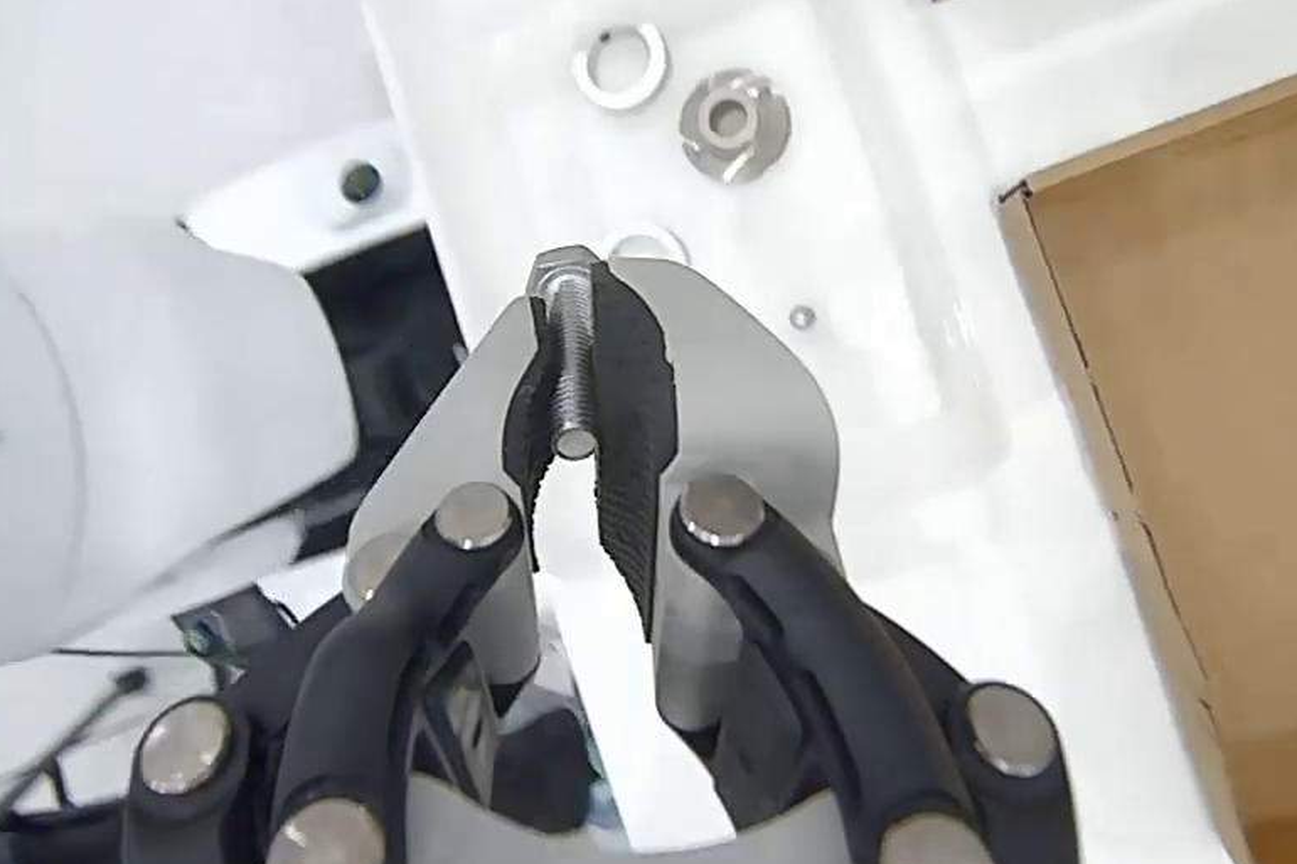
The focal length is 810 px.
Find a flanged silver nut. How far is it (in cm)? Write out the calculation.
Location: (736, 117)
Edges: (693, 162), (774, 89)
Apparent size = √((774 - 693)² + (162 - 89)²) = 109 px
True size ≈ 5.5 cm
Depth = focal length · true size / apparent size = 810 · 5.5 / 109 = 40.9 cm
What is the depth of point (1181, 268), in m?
0.353
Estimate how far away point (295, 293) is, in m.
0.522
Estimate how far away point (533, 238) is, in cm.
45.1
